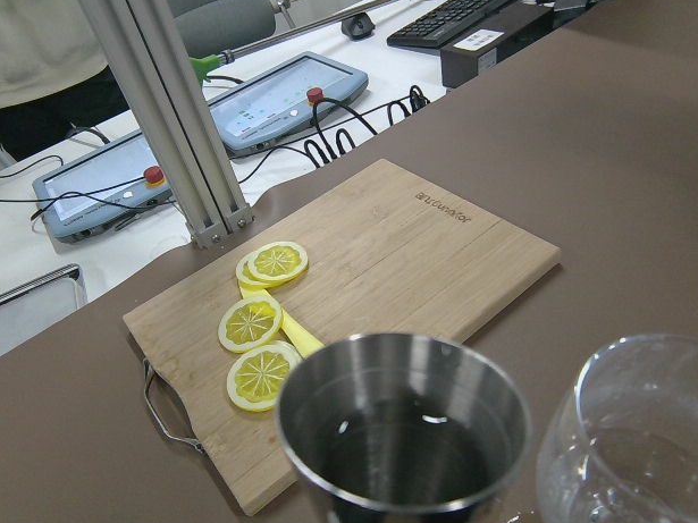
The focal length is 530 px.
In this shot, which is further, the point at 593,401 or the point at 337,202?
the point at 337,202

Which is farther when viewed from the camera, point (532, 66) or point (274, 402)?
point (532, 66)

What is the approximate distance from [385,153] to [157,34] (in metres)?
0.29

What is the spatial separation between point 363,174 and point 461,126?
0.15 metres

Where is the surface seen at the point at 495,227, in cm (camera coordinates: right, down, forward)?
(13.6, -3.2, 49.3)

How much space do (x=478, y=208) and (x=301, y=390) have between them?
13.91 inches

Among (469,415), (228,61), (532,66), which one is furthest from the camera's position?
(228,61)

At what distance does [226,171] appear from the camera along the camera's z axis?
539 millimetres

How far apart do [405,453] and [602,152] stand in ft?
1.54

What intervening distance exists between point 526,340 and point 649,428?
8.39 inches

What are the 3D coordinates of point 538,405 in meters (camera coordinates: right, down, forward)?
(0.134, 0.102, 0.375)

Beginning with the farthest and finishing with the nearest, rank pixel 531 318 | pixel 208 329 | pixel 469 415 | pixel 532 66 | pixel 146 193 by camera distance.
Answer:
pixel 146 193
pixel 532 66
pixel 208 329
pixel 531 318
pixel 469 415

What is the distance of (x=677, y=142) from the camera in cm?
55.9

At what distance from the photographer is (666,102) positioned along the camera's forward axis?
0.61 meters

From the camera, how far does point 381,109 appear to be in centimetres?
91.2

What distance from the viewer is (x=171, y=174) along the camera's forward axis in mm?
508

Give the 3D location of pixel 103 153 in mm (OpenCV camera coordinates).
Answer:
(-440, -194, 944)

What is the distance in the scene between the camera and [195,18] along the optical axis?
198.3 centimetres

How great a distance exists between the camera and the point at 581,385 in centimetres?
17.3

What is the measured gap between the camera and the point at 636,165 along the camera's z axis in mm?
545

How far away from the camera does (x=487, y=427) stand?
20.7cm

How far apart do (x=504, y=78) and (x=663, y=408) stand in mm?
620

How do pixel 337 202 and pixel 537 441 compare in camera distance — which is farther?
pixel 337 202
